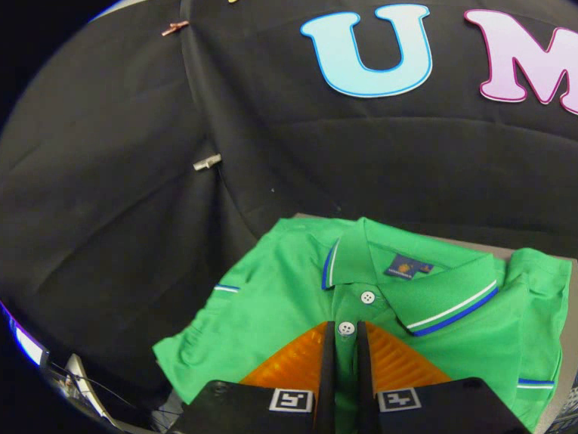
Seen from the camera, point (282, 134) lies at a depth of 77.5 cm.
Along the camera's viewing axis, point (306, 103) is 65.1 cm out.
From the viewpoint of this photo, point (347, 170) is 73.7 cm away.
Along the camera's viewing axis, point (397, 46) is 40.1 cm out.
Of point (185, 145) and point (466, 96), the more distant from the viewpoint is point (185, 145).
